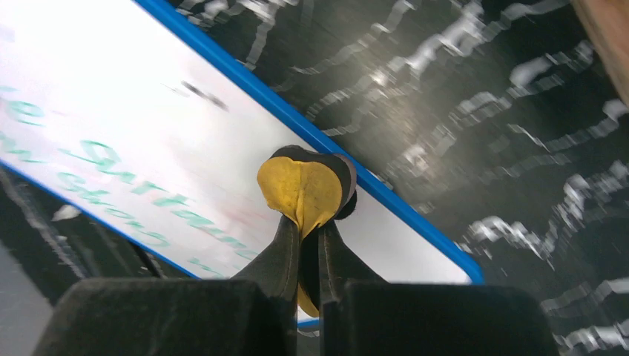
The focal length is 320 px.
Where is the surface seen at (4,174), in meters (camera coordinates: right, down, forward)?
(-0.297, -0.006, 0.304)

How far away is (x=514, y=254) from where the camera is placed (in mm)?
270

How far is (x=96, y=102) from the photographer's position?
150mm

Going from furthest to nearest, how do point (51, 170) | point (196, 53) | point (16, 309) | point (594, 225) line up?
1. point (16, 309)
2. point (594, 225)
3. point (51, 170)
4. point (196, 53)

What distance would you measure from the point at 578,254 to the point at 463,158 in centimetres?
12.7

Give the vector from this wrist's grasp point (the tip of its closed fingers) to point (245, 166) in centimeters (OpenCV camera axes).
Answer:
(-2.5, -2.4, 0.0)

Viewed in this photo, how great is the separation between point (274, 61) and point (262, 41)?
17 mm

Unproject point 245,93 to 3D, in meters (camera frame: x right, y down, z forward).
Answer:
(-0.026, -0.033, 0.120)

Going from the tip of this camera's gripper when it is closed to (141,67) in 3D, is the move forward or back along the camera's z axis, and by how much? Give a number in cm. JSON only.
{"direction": "back", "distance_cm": 2.4}

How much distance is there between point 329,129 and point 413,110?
0.068 meters

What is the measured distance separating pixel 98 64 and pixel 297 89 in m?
0.149

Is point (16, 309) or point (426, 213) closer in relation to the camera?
point (426, 213)

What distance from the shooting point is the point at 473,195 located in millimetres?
262

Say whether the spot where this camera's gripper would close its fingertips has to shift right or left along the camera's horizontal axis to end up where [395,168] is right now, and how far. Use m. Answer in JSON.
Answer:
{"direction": "right", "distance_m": 0.074}

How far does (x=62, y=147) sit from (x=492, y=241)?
12.48 inches

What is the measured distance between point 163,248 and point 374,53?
222 millimetres

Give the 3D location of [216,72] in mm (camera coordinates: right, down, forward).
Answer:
(-36, -40, 117)

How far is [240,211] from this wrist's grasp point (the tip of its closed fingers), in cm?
4.5

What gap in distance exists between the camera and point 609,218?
0.255 metres

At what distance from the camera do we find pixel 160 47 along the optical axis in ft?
0.379

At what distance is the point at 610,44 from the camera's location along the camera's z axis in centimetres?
22.0

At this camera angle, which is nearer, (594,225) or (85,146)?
(85,146)

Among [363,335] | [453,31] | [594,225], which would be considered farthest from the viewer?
[594,225]

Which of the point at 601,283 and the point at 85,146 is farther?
the point at 601,283

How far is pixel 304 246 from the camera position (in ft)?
0.379

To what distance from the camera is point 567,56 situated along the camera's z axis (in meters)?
0.233

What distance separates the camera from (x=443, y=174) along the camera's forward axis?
0.261m
